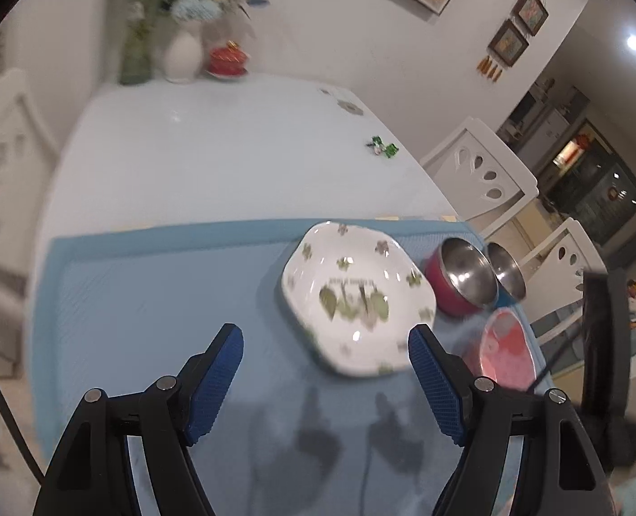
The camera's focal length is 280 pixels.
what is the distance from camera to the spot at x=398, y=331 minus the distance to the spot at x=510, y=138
approximately -2966 mm
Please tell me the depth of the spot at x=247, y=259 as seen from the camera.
approximately 285 mm
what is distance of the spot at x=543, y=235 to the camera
approximately 2367 mm
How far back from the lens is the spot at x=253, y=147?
approximately 418 mm
